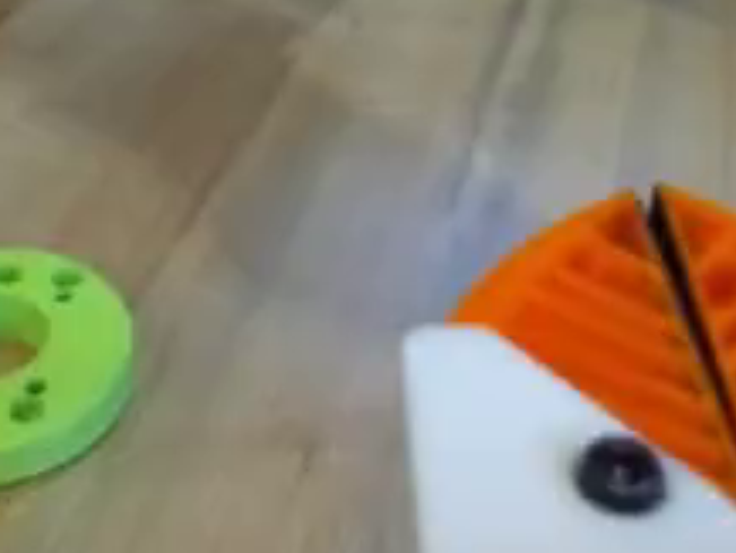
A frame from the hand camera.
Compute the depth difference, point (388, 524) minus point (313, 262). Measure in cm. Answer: -8.5 cm
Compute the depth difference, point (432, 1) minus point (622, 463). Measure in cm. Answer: 48.7 cm
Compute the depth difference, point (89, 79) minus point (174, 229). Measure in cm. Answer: 7.2 cm
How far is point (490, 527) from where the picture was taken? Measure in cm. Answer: 10.9 cm
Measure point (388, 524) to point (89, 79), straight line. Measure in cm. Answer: 26.0 cm
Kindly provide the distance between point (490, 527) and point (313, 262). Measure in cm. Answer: 33.9 cm
